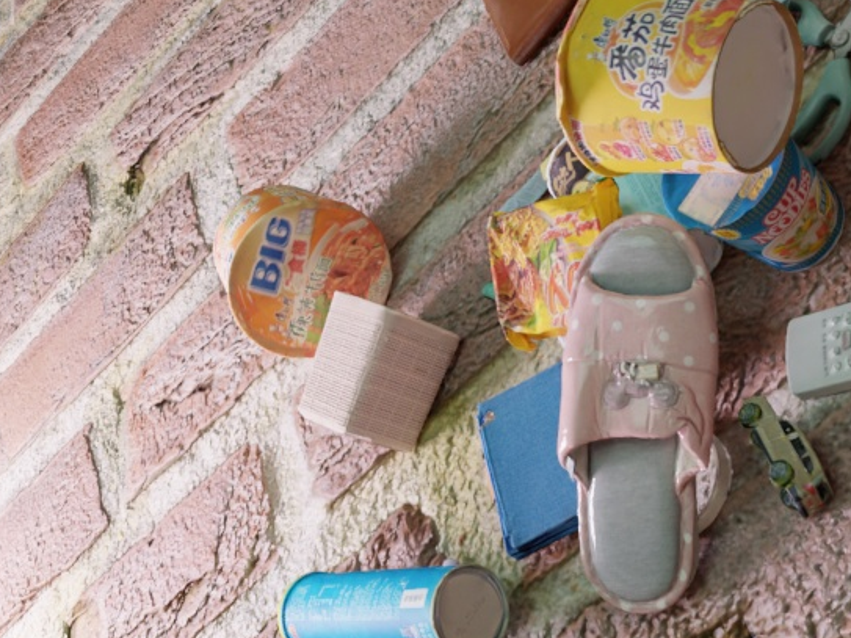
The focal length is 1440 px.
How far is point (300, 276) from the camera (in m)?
1.262
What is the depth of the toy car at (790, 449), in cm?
95.1
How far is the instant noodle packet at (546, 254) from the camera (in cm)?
104.0
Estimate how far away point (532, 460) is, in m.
1.072
